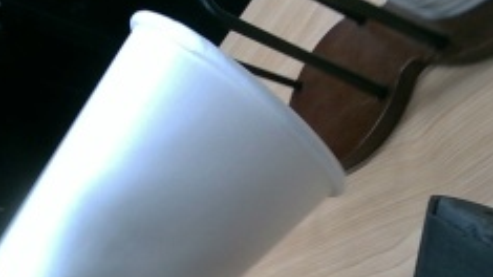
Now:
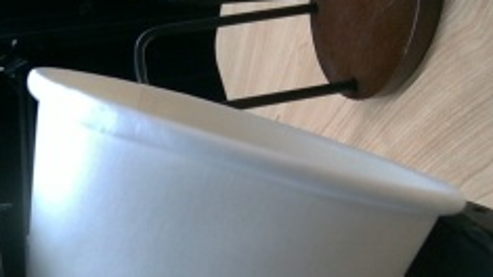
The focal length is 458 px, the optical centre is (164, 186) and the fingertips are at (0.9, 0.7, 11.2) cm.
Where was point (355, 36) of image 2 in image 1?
[325, 118]
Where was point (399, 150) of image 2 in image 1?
[325, 221]
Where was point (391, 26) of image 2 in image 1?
[357, 120]
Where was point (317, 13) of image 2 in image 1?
[300, 91]
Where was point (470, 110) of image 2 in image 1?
[393, 203]
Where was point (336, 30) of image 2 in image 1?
[312, 109]
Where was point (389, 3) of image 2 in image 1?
[362, 102]
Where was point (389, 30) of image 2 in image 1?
[354, 123]
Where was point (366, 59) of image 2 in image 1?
[327, 139]
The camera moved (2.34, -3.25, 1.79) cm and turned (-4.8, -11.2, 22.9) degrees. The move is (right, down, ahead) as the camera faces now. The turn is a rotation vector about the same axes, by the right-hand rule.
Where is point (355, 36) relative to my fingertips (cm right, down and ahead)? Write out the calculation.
Match in image 1: (325, 118)
Lens distortion: small
Without the rotation = (325, 118) rotated by (4.8, 11.2, -22.9) degrees = (384, -12)
Shift in y = -12 - 36 = -48 px
Pixels from centre = -12 - 186 = -198 px
Depth = (focal length * move down - pixels from centre * move ahead) / shift = (458 * (-3.25) - (-198) * 1.79) / (-48) = (-1488.5 - (-354.42)) / (-48) = -1134.08 / (-48) = 23.6 cm
Right of the camera = (x - centre x) * depth / focal length = (355 - 164) * 23.6 / 458 = 9.8 cm
Down from the camera = (y - centre y) * depth / focal length = (36 - 186) * 23.6 / 458 = -7.7 cm
Offset = (right, down, depth) - fingertips = (9.8, -7.7, 23.6) - (0.9, 0.7, 11.2) = (8.9, -8.4, 12.4) cm
Between the fingers? no
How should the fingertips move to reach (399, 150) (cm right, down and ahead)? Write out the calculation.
Match in image 1: (325, 221)
Lens distortion: small
Without the rotation = (325, 221) rotated by (4.8, 11.2, -22.9) degrees = (426, 94)
Shift in y = 94 - 150 = -56 px
Pixels from centre = 94 - 186 = -92 px
Depth = (focal length * move down - pixels from centre * move ahead) / shift = (458 * (-3.25) - (-92) * 1.79) / (-56) = (-1488.5 - (-164.68)) / (-56) = -1323.82 / (-56) = 23.6 cm
Right of the camera = (x - centre x) * depth / focal length = (399 - 164) * 23.6 / 458 = 12.1 cm
Down from the camera = (y - centre y) * depth / focal length = (150 - 186) * 23.6 / 458 = -1.9 cm
Offset = (right, down, depth) - fingertips = (12.1, -1.9, 23.6) - (0.9, 0.7, 11.2) = (11.2, -2.6, 12.4) cm
Between the fingers? no
